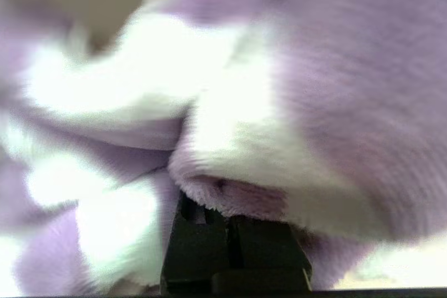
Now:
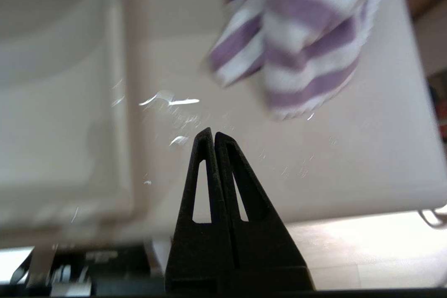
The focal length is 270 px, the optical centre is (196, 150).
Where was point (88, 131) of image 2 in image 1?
out of view
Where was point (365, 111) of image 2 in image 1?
out of view
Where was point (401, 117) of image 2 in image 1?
out of view
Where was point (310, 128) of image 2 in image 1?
out of view
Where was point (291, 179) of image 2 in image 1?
out of view
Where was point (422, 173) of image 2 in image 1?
out of view
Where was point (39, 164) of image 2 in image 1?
out of view
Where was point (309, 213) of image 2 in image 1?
out of view
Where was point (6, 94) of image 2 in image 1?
out of view
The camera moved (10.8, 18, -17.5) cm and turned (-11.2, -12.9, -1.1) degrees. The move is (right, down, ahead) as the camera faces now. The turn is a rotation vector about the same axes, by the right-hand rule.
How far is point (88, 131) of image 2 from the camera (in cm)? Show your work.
Match in image 1: out of view, so can't triangulate
Depth by eye ≈ 37.0 cm
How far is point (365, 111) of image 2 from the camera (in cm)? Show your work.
Match in image 1: out of view, so can't triangulate
Depth by eye ≈ 33.3 cm
